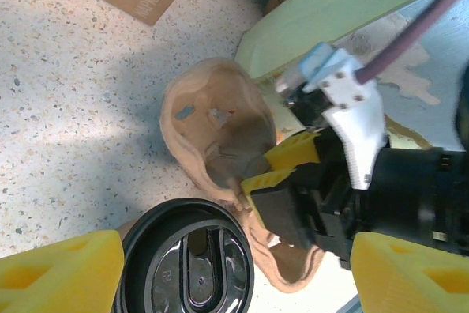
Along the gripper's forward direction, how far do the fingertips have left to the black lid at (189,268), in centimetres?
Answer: Approx. 4.5 cm.
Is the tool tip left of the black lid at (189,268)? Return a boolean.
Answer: False
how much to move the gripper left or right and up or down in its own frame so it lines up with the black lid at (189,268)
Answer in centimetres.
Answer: Left 2.5 cm; down 6.5 cm.
